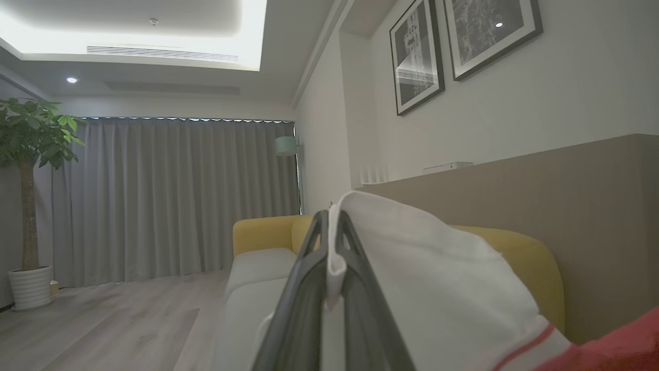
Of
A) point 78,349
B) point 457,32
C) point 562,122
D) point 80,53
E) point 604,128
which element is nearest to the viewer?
point 604,128

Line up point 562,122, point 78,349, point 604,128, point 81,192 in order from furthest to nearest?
point 81,192, point 78,349, point 562,122, point 604,128

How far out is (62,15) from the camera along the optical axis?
6.785 feet

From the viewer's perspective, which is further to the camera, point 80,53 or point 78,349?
point 80,53

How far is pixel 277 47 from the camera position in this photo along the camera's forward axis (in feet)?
8.553

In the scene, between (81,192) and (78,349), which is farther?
(81,192)

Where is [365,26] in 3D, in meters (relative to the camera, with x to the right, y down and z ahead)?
(0.287, -1.379, 2.002)

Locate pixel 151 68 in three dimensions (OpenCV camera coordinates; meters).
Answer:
(-1.990, -1.436, 2.720)

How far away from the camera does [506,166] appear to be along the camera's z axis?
800mm

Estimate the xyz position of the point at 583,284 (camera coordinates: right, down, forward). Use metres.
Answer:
(0.649, 0.224, 0.613)

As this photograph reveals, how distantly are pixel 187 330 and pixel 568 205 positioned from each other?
83.08 inches

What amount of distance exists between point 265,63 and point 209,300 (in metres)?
2.575

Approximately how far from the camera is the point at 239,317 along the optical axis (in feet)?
3.288

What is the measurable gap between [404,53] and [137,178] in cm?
346.6

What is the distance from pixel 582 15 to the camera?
2.503ft

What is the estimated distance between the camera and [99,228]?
119.97 inches

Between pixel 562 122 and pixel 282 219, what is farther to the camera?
pixel 282 219

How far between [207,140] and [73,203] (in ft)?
5.839

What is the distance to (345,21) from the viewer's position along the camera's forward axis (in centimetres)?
194.9

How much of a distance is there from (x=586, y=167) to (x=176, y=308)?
2.653 meters

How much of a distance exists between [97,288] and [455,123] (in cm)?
397.2

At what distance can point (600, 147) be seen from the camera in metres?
0.570

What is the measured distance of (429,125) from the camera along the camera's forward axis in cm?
151.1
